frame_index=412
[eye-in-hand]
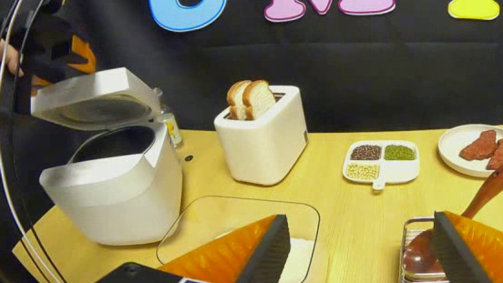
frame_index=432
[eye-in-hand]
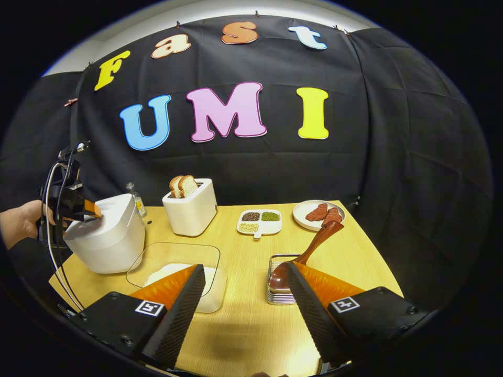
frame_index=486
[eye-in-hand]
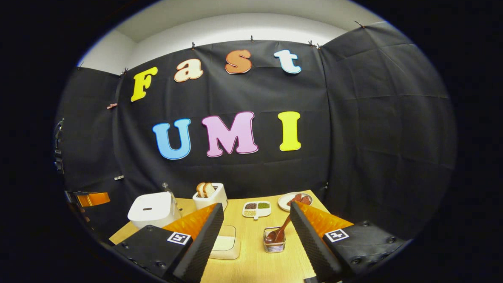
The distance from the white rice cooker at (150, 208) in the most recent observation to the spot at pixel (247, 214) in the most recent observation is 517 mm.
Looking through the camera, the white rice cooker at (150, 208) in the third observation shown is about 430 mm away.
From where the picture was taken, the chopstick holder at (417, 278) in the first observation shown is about 258 mm away.
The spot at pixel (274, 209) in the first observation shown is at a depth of 421 mm.
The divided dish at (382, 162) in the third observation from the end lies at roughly 564 mm from the camera.
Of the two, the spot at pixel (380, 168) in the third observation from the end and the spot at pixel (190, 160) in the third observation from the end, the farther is the spot at pixel (190, 160) in the third observation from the end.
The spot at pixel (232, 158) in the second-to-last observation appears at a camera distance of 786 mm.
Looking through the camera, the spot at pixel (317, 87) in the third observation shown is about 966 mm away.
